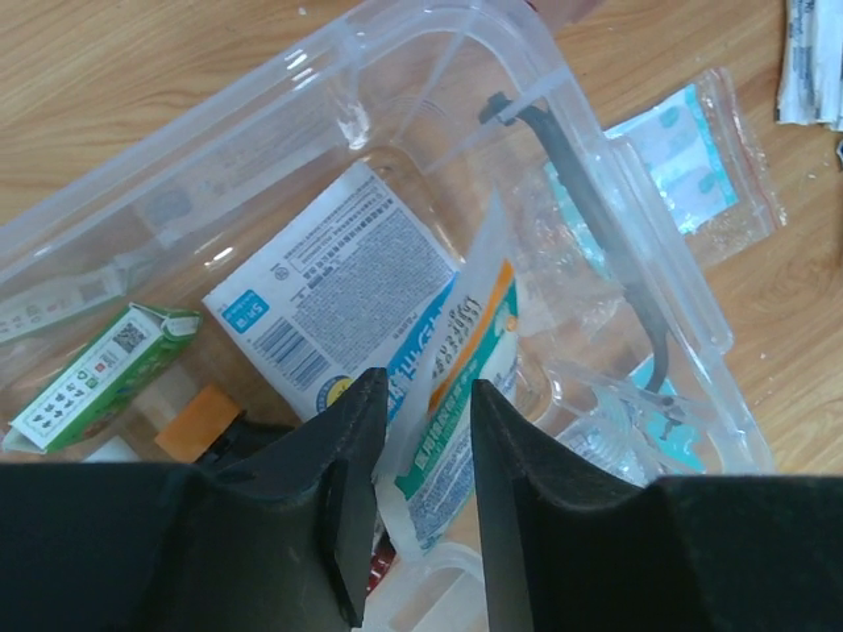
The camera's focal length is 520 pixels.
### How far sideways must you move the gripper to be aligned with the packet seen at x=145, y=339 (millimeters)?
left: 100 mm

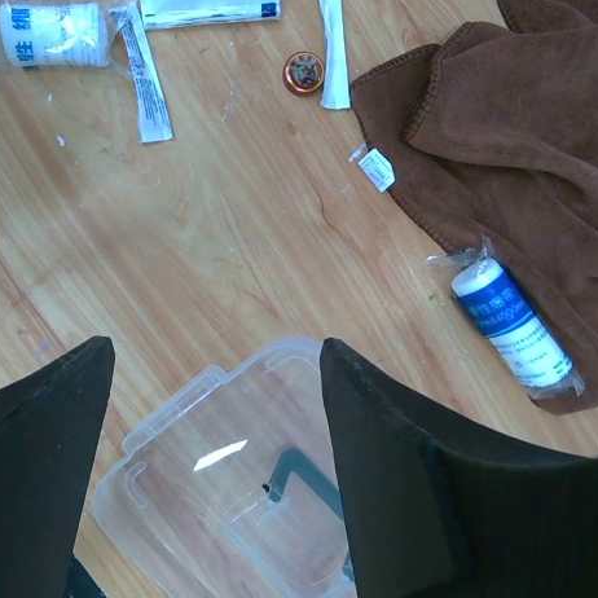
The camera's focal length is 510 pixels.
### How far sideways must you move the gripper to be aligned with the small red-and-gold tin seen at x=302, y=67 (millimeters)?
right: 46 mm

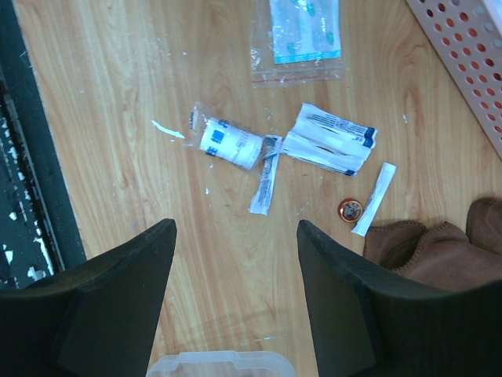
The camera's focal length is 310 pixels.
### How far sideways must you move the gripper to be aligned with the pink basket seen at x=463, y=29 (millimeters)?
right: 185 mm

